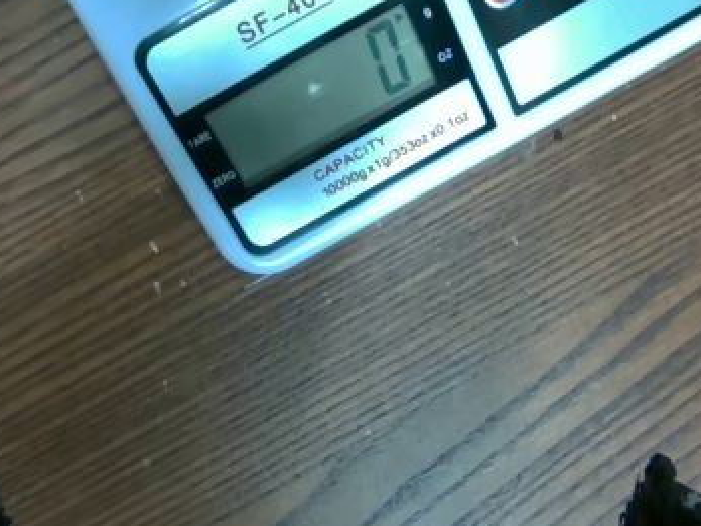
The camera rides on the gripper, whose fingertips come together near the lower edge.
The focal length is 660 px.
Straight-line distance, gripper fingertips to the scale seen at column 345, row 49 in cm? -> 10.0cm in a straight line.
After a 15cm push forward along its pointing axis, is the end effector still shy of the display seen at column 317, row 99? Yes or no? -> No.
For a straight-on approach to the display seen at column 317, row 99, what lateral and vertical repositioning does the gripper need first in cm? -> The move is 0.1cm left and 4.2cm up.
